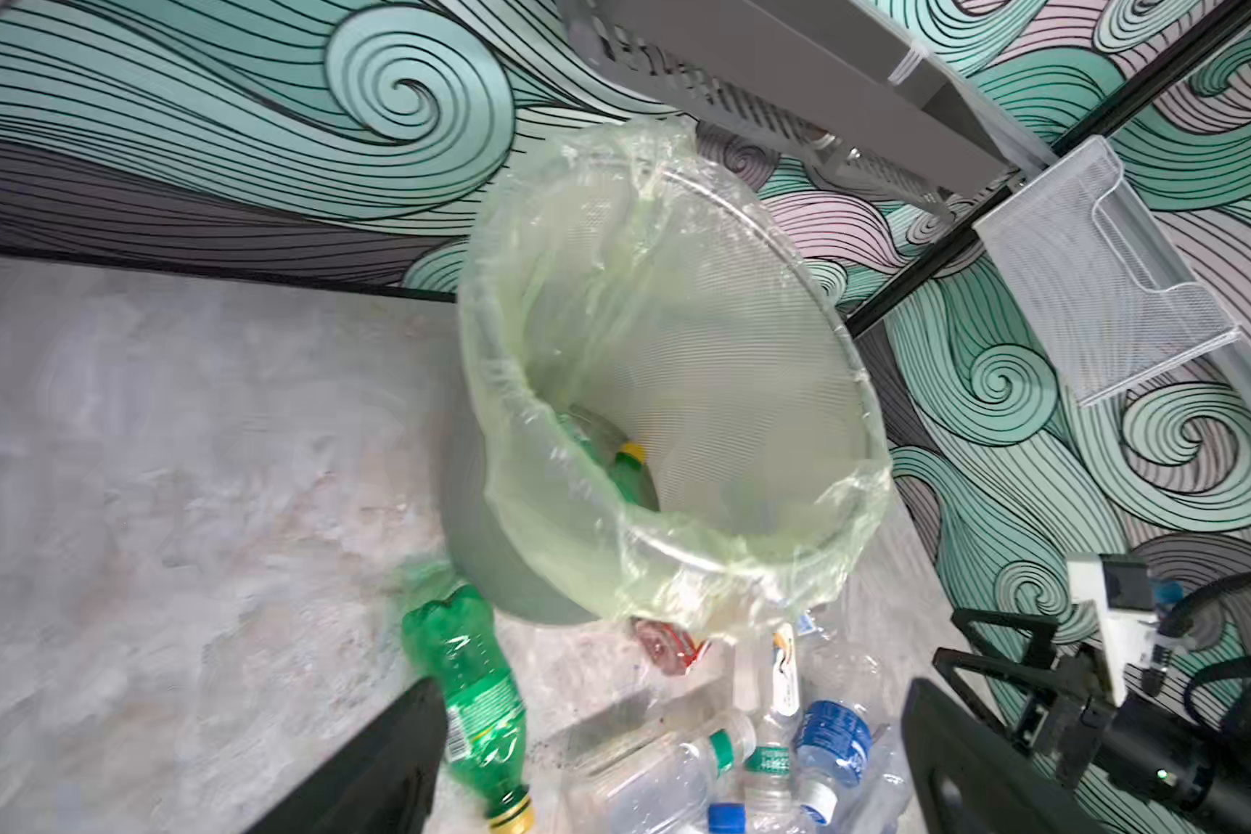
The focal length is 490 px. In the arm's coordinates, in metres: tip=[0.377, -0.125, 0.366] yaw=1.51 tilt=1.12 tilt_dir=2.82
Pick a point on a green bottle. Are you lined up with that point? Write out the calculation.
Green bottle: at (449, 628)
Going straight down, the gripper lands at: (433, 752)
Gap right in the picture ≈ -0.013 m, after correcting for the viewing angle (in raw pixels, the point is right of the landing spot)
Gap up in the picture ≈ 0.069 m
Picture right, in the arm's axes = (cos(yaw), sin(yaw)) = (cos(1.51), sin(1.51)) = (0.061, 0.998)
Picture up, in the arm's axes = (-sin(yaw), cos(yaw)) = (-0.998, 0.061)
Move = gap right × picture right + gap up × picture up = -0.013 × (0.061, 0.998) + 0.069 × (-0.998, 0.061) = (-0.070, -0.009) m
Goal = tip + move = (0.377, -0.125) + (-0.070, -0.009) = (0.307, -0.134) m
Length of the move = √((-0.070)² + (-0.009)²) = 0.071 m
Lined up (within 0.02 m)? 0.071 ≥ 0.02, so no
